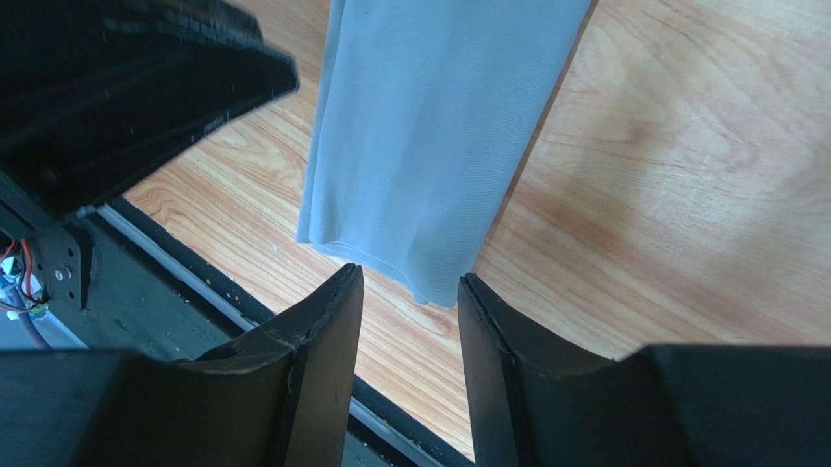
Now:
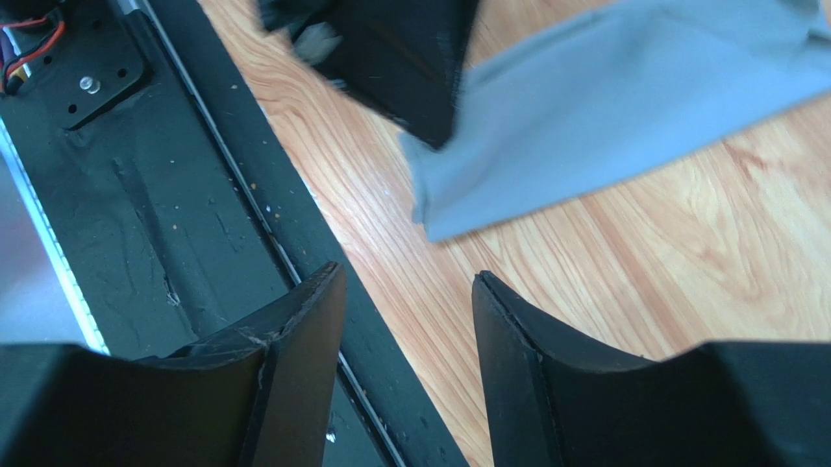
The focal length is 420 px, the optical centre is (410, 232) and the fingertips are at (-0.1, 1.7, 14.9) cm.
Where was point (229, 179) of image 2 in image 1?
[178, 295]
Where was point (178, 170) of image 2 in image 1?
[150, 304]
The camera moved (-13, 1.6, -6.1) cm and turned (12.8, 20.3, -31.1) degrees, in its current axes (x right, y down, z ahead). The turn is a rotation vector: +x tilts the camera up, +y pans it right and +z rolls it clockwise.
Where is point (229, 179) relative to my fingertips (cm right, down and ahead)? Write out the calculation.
Match in image 1: (178, 295)
Lens distortion: small
Without the rotation = (178, 295) rotated by (-12.8, -20.3, 31.1) degrees = (-111, 198)
Disparity in x = -111 - 229 = -340 px
Pixels from centre = -111 - 410 = -521 px
Depth = (focal length * move right - pixels from centre * move ahead) / disparity = (420 * (-13) - (-521) * (-6.1)) / (-340) = (-5460 - 3178.1) / (-340) = -8638.1 / (-340) = 25.4 cm
Right of the camera = (x - centre x) * depth / focal length = (229 - 410) * 25.4 / 420 = -10.9 cm
Down from the camera = (y - centre y) * depth / focal length = (179 - 232) * 25.4 / 420 = -3.2 cm
From the fingertips = (right, down, depth) - fingertips = (-10.9, -3.2, 25.4) - (-0.1, 1.7, 14.9) = (-10.8, -4.9, 10.5) cm
Between the fingers? no
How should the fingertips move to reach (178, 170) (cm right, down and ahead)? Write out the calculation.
Match in image 1: (150, 304)
Lens distortion: small
Without the rotation = (150, 304) rotated by (-12.8, -20.3, 31.1) degrees = (-167, 186)
Disparity in x = -167 - 178 = -345 px
Pixels from centre = -167 - 410 = -577 px
Depth = (focal length * move right - pixels from centre * move ahead) / disparity = (420 * (-13) - (-577) * (-6.1)) / (-345) = (-5460 - 3519.7) / (-345) = -8979.7 / (-345) = 26.0 cm
Right of the camera = (x - centre x) * depth / focal length = (178 - 410) * 26.0 / 420 = -14.4 cm
Down from the camera = (y - centre y) * depth / focal length = (170 - 232) * 26.0 / 420 = -3.8 cm
From the fingertips = (right, down, depth) - fingertips = (-14.4, -3.8, 26.0) - (-0.1, 1.7, 14.9) = (-14.3, -5.5, 11.1) cm
Between the fingers? no
